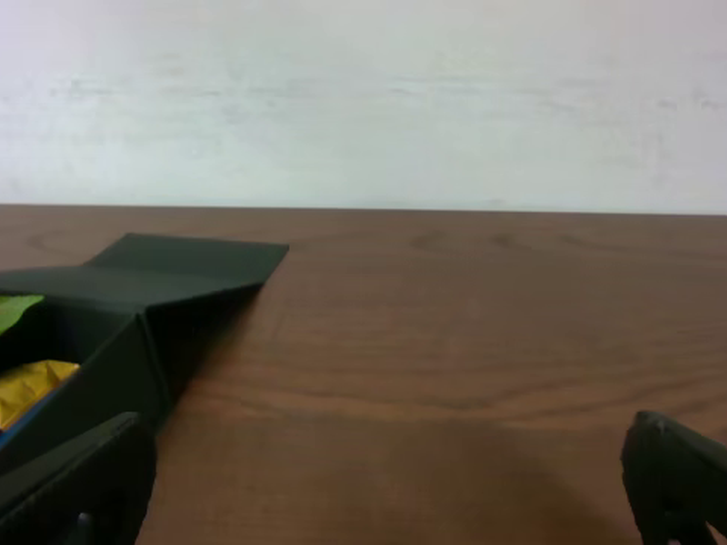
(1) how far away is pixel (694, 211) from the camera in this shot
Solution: It's 57.8 cm away.
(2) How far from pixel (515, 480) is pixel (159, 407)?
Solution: Just about 22.5 cm.
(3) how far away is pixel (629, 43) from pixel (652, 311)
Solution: About 29.4 cm apart.
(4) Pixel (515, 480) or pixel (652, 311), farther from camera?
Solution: That's pixel (652, 311).
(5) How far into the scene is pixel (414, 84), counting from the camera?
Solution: I'd estimate 54.9 cm.
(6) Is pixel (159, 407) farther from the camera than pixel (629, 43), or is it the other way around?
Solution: That's pixel (629, 43).
